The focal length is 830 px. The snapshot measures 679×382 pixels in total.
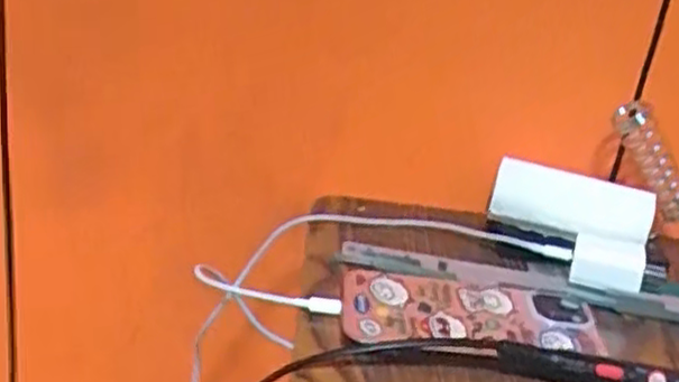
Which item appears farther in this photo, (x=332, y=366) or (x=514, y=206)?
(x=514, y=206)

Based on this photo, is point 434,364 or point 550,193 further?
point 550,193

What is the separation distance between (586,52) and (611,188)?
0.357 ft

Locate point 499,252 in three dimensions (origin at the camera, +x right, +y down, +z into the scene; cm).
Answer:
(10.0, 3.8, 51.3)

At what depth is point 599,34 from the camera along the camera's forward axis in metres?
0.550

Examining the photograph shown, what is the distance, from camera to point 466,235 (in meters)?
0.522

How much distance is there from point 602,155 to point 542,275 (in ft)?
0.339

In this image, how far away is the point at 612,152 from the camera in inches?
21.56

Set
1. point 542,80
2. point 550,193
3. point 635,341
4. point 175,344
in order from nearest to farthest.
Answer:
point 635,341 → point 550,193 → point 542,80 → point 175,344

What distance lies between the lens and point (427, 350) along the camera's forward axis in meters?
0.408

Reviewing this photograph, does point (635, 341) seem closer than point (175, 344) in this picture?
Yes

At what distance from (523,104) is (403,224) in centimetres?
13.5

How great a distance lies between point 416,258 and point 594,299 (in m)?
0.105

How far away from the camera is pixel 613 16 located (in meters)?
0.541

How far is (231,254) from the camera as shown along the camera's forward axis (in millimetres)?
679

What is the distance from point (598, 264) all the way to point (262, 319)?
244mm

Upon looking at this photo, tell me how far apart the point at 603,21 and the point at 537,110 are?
0.084 m

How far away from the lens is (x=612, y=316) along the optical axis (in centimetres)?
48.3

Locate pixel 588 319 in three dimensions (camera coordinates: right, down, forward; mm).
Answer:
(136, 70, 448)

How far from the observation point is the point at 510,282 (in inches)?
19.19

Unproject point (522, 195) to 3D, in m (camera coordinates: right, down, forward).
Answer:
(0.116, 0.003, 0.521)

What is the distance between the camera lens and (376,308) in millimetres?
436

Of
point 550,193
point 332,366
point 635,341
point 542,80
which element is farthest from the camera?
point 542,80
